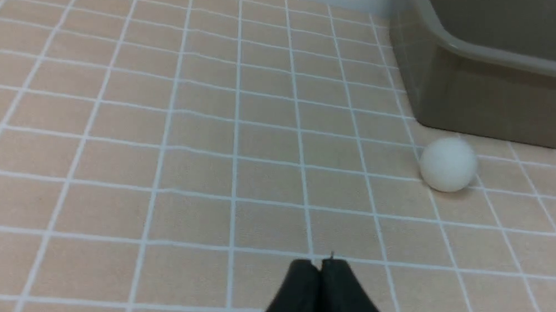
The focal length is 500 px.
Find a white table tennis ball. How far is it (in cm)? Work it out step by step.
Pixel: (448, 159)
Edge pixels: (419, 164), (477, 164)
Apparent size = 477 - 419 = 58 px
Physical size: about 3.9 cm
Distance = focal length * physical size / apparent size = 500 * 3.9 / 58 = 33.6 cm
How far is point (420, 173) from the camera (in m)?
0.38
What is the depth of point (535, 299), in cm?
32.0
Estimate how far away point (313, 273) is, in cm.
10.6
